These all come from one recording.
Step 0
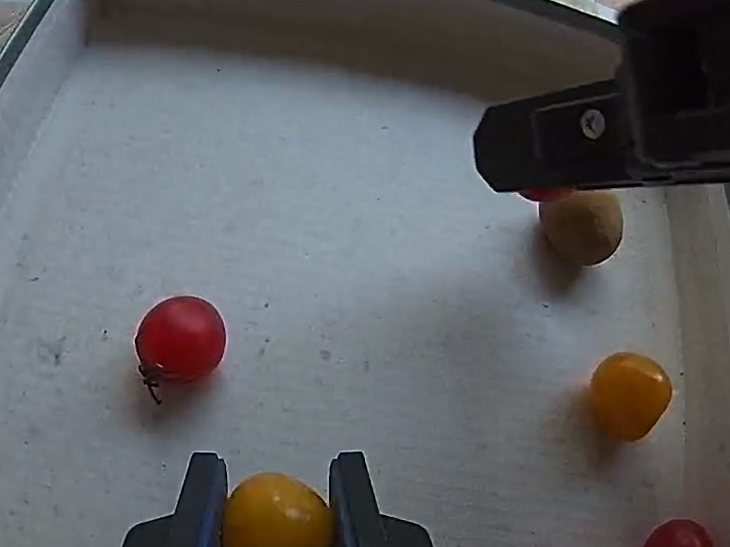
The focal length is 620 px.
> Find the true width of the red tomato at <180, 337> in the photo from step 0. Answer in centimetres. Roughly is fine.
It measures about 2 cm.
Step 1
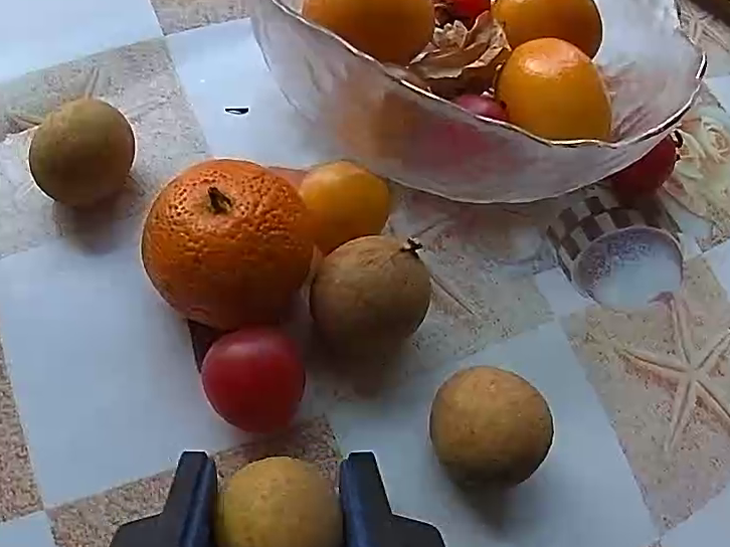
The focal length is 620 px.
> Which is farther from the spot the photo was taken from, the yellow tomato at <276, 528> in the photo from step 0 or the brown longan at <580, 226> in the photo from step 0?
The brown longan, by depth.
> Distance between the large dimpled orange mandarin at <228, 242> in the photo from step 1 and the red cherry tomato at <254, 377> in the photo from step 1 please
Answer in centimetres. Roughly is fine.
Looks like 3 cm.
